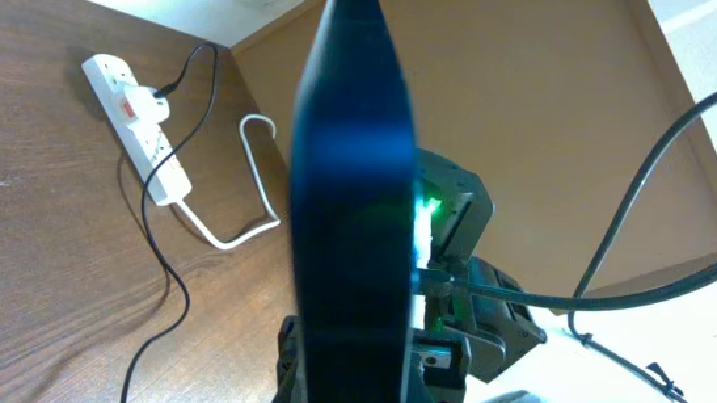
<question>What's the spatial distance between the socket at x=127, y=109 and the phone at x=355, y=196? Reply in plain English.</question>
<answer>Best guess: 0.565 meters.</answer>
<question>Please tell me the depth of the phone at x=355, y=196 as seen from the camera. Reply in plain English.</question>
<answer>The camera is 0.045 meters from the phone at x=355, y=196.</answer>
<question>Give me the depth of the point at x=514, y=230. Reply in plain English.</question>
<answer>Depth: 0.867 meters.</answer>
<question>Can you estimate how far the point at x=70, y=192 is from the point at x=707, y=4? Reply in plain English.</question>
<answer>Somewhere around 1.499 meters.</answer>
<question>Ranking the socket at x=127, y=109 and the point at x=707, y=4 by distance from the camera, which comes out farther? Reply in plain English.</question>
<answer>I'd go with the point at x=707, y=4.</answer>
<question>Find the distance between the point at x=603, y=131 and the camera. Reply in plain English.</question>
<answer>Maybe 0.798 meters.</answer>
